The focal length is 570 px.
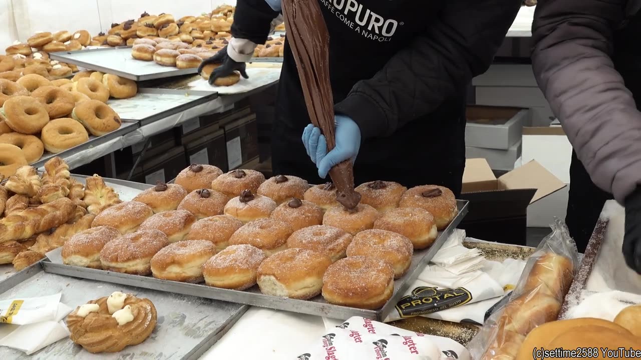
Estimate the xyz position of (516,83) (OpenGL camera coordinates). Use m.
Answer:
(1.75, 0.87, -5.14)

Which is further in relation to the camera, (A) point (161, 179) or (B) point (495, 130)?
(B) point (495, 130)

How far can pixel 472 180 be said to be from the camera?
11.1ft

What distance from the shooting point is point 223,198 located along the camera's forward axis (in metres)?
2.05

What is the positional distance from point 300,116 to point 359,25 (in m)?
0.60

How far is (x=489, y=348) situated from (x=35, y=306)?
115 cm

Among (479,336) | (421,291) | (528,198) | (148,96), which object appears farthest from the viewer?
(148,96)

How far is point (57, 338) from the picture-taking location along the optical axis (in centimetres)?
141

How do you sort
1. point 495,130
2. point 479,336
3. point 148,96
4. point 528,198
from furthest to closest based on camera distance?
point 495,130, point 148,96, point 528,198, point 479,336

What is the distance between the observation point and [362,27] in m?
2.09

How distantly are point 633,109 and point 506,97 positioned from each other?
3.96 meters

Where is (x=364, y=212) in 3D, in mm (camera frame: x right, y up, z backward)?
(140, -105, -1840)

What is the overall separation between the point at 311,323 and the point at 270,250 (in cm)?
34

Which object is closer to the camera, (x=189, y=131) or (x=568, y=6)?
(x=568, y=6)

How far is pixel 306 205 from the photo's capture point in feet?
6.34

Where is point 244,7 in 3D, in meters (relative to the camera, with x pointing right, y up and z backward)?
(-0.39, 0.88, -2.95)

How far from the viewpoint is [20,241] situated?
192 cm

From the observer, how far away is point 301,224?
1.84 m

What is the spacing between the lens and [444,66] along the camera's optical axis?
76.6 inches

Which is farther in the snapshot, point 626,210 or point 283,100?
point 283,100

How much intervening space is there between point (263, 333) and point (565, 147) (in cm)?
339

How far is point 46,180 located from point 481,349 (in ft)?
6.06

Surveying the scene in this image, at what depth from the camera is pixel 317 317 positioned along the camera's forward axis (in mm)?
1474
